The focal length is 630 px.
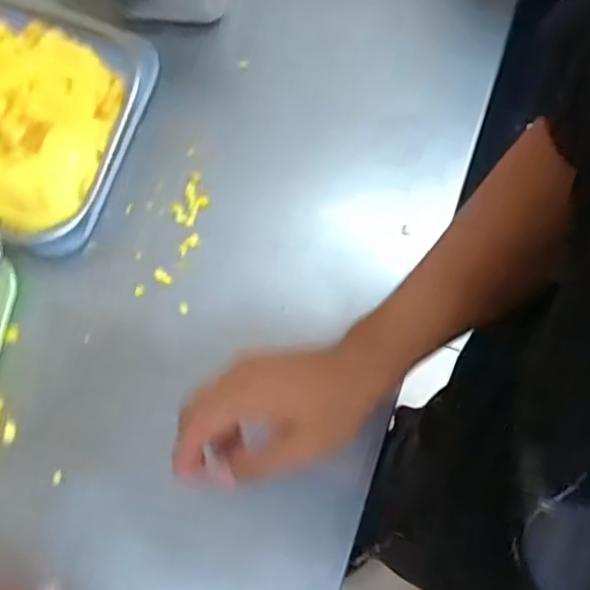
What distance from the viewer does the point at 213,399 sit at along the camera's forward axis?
1.307 ft

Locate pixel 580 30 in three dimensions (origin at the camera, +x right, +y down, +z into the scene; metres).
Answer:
(0.298, -0.271, 0.716)

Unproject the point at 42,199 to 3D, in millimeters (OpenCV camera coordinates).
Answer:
(-212, -77, 533)

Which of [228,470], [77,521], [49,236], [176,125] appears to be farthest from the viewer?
[176,125]

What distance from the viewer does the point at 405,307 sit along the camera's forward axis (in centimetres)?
40.6

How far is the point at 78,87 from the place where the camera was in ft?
1.806

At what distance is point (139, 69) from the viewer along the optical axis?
0.585m

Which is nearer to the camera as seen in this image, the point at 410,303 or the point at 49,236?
the point at 410,303

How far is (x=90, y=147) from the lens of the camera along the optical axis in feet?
1.812

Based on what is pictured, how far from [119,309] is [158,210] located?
9.5 cm

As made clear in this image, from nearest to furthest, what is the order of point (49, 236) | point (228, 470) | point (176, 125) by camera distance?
point (228, 470), point (49, 236), point (176, 125)

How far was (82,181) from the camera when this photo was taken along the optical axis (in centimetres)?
54.7

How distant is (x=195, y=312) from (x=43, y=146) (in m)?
0.183

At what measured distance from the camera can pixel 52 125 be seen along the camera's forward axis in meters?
0.536

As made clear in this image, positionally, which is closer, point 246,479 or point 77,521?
point 246,479

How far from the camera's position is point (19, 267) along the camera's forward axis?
0.529 meters

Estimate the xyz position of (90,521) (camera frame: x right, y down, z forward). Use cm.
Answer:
(-16.8, 18.6, 48.4)

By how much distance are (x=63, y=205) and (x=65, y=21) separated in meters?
0.167

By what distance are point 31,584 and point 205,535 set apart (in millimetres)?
142

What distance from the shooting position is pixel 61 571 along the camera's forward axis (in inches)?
18.28

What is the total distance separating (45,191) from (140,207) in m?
0.079

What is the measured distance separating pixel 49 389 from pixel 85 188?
173 mm

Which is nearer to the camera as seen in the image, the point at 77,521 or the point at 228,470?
the point at 228,470
